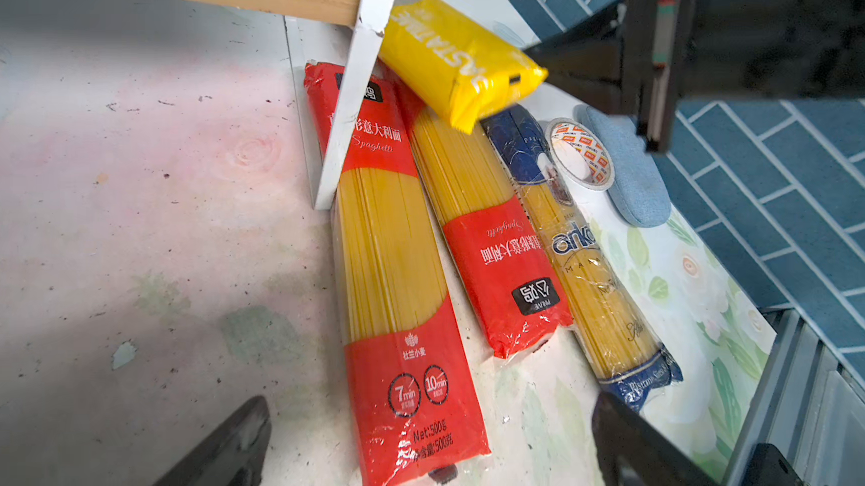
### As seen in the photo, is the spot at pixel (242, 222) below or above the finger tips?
above

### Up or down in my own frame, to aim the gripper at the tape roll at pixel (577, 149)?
down

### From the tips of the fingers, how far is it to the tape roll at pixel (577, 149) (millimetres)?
373

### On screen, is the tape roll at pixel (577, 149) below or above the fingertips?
above

